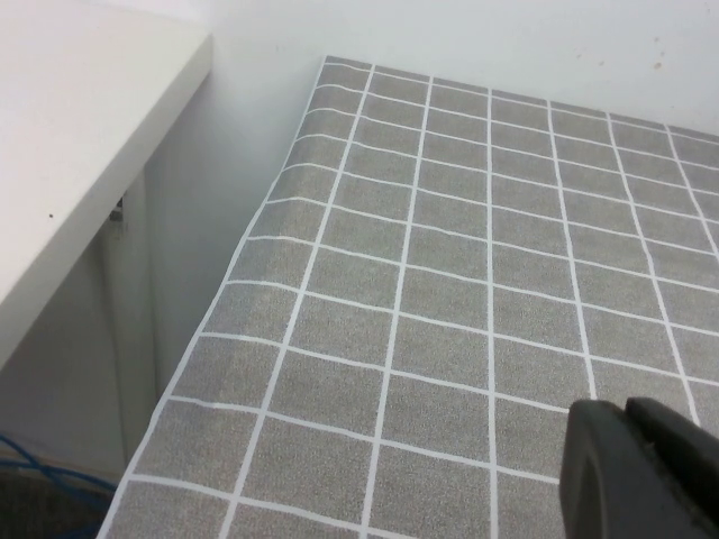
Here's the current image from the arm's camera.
Work out how far point (300, 209) is from the camera's viewpoint. Answer in centimetres. Around 38.9 cm.
Identify whichever of the table at (449, 281) and point (218, 257) lies farther from the camera. Point (218, 257) is deeper.
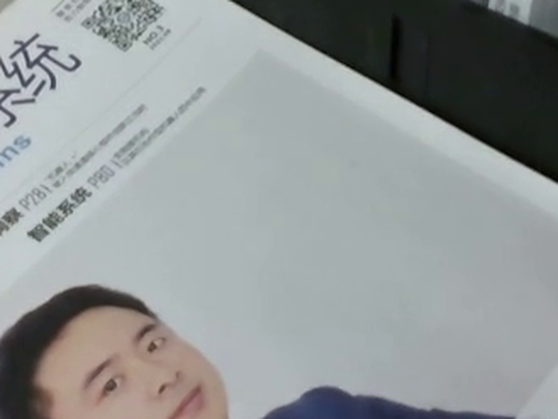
Work out how far point (2, 192) is from the camera's viewpoint. Answer in centimetres. Around 31.0 cm.
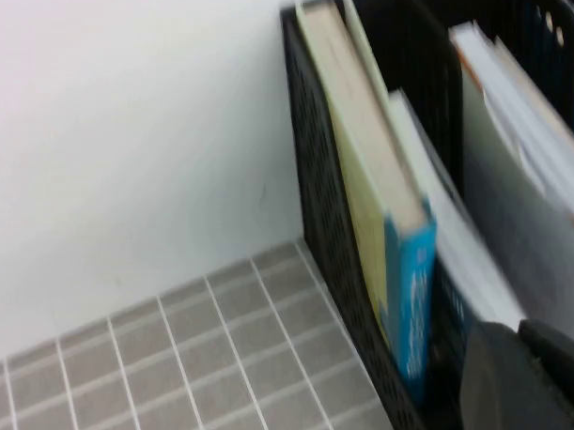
Work out how far the blue book at (408, 289) is from the camera's viewpoint. Answer in centimetres. Around 33.5 cm.
